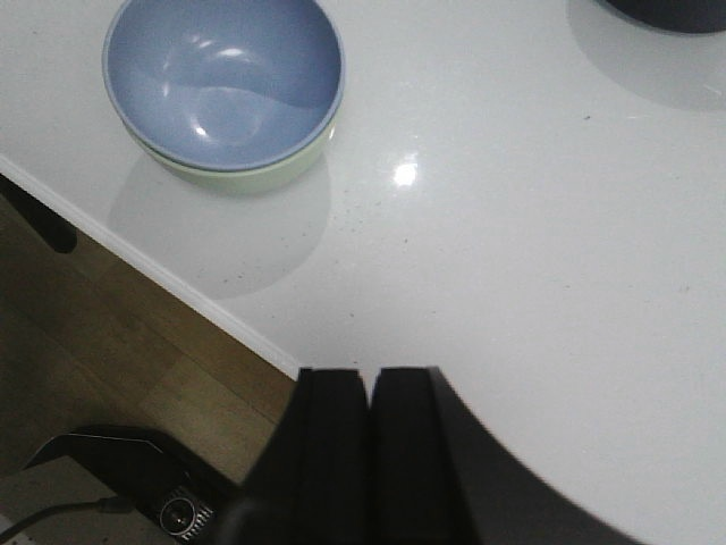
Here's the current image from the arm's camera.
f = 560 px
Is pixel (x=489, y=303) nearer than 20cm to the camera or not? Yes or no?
No
